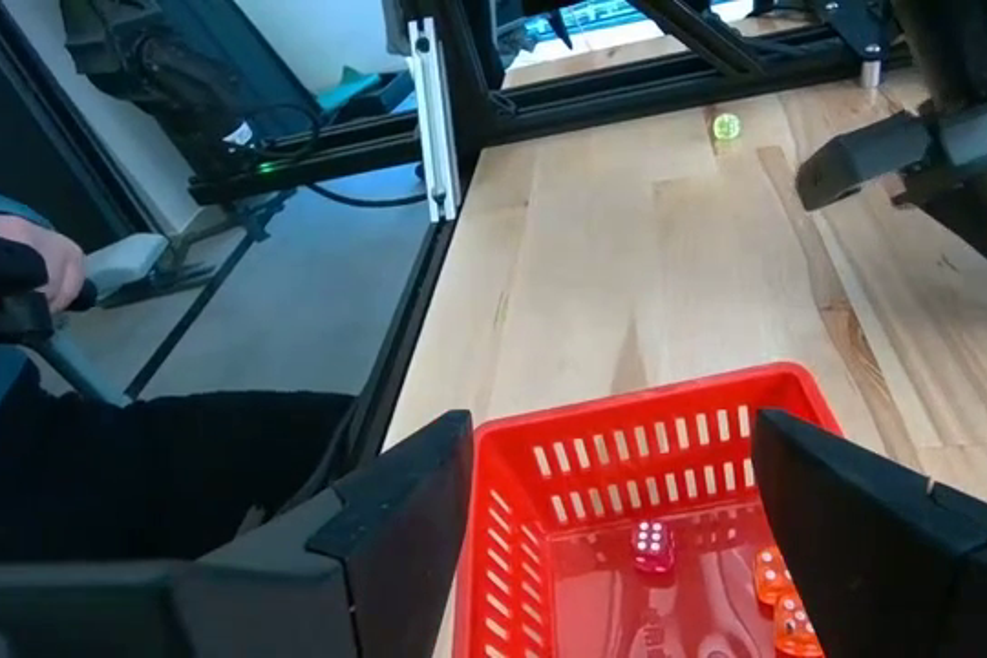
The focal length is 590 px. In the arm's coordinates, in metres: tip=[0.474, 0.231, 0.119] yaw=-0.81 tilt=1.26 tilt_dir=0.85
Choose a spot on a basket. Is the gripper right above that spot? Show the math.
Basket: pixel (646, 412)
Spot straight below the gripper: below the image
Error right in the image ≈ -0.002 m
Error up in the image ≈ 0.064 m
Image right, in the arm's axes = (cos(yaw), sin(yaw)) = (cos(-0.81), sin(-0.81)) = (0.689, -0.724)
Image up, in the arm's axes = (-sin(yaw), cos(yaw)) = (0.724, 0.689)
Move = error right × image right + error up × image up = -0.002 × (0.689, -0.724) + 0.064 × (0.724, 0.689) = (0.045, 0.046) m
Target = tip + move = (0.474, 0.231) + (0.045, 0.046) = (0.519, 0.277) m
Length of the move = √(0.045² + 0.046²) = 0.064 m
Lined up (within 0.02 m)? 0.064 ≥ 0.02, so no
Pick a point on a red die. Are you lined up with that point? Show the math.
Red die: pixel (649, 545)
Spot straight below the gripper: below the image
Error right in the image ≈ -0.011 m
Error up in the image ≈ 0.038 m
Image right, in the arm's axes = (cos(yaw), sin(yaw)) = (cos(-0.81), sin(-0.81)) = (0.689, -0.724)
Image up, in the arm's axes = (-sin(yaw), cos(yaw)) = (0.724, 0.689)
Move = error right × image right + error up × image up = -0.011 × (0.689, -0.724) + 0.038 × (0.724, 0.689) = (0.020, 0.034) m
Target = tip + move = (0.474, 0.231) + (0.020, 0.034) = (0.494, 0.265) m
Length of the move = √(0.020² + 0.034²) = 0.039 m
Lined up (within 0.02 m)? 0.039 ≥ 0.02, so no
